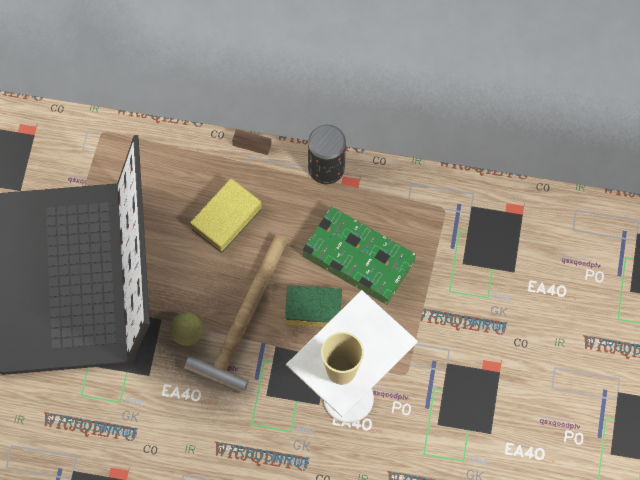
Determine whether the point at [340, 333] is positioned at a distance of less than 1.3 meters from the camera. no
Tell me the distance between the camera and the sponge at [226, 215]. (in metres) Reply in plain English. The z-distance from the camera to the sponge at [226, 215] is 3.21 meters.
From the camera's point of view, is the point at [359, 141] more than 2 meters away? yes
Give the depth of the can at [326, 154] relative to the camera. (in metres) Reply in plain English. The camera's distance to the can at [326, 154] comes out to 3.15 meters.
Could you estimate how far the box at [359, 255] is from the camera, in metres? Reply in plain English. Measured from the camera, the box at [359, 255] is 3.18 meters away.
